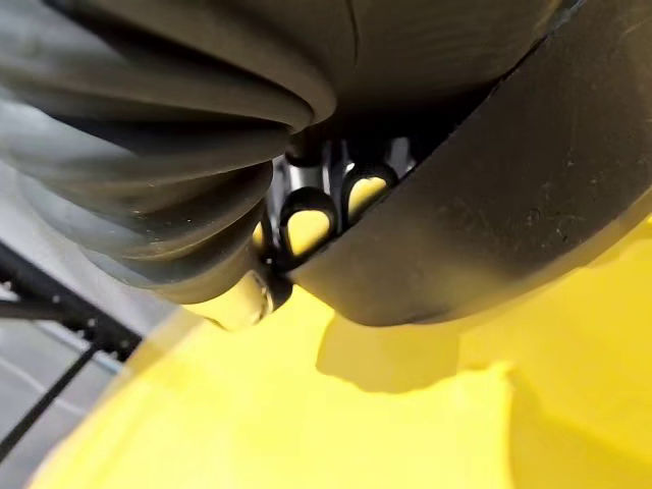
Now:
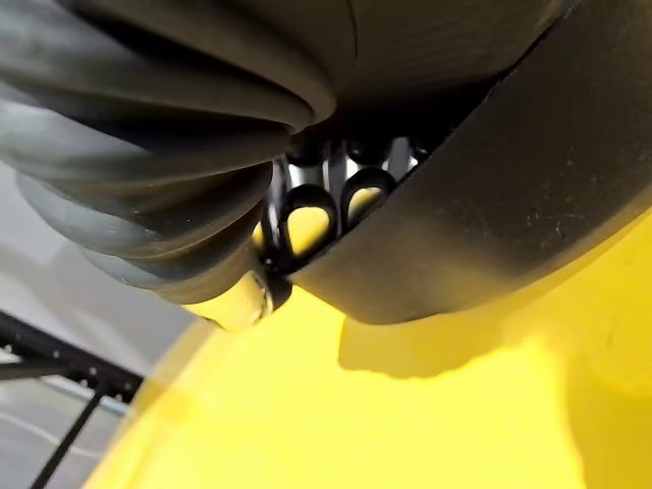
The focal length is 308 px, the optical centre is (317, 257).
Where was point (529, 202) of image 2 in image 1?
on the gripper
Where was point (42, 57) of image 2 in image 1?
on the gripper
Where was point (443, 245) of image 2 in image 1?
moved
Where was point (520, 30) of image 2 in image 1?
on the gripper
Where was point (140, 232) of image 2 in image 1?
on the gripper
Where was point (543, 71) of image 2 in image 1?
on the gripper
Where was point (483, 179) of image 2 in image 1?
on the gripper
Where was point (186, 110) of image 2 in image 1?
on the gripper
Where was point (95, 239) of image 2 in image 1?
on the gripper
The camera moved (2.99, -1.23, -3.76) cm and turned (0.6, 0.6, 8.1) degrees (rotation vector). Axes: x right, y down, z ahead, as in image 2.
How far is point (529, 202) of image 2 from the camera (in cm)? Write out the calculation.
In image 1: it moves with the camera, so can't triangulate
Depth ≈ 7.1 cm
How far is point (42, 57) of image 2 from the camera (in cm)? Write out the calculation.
In image 1: it moves with the camera, so can't triangulate
Depth ≈ 3.5 cm
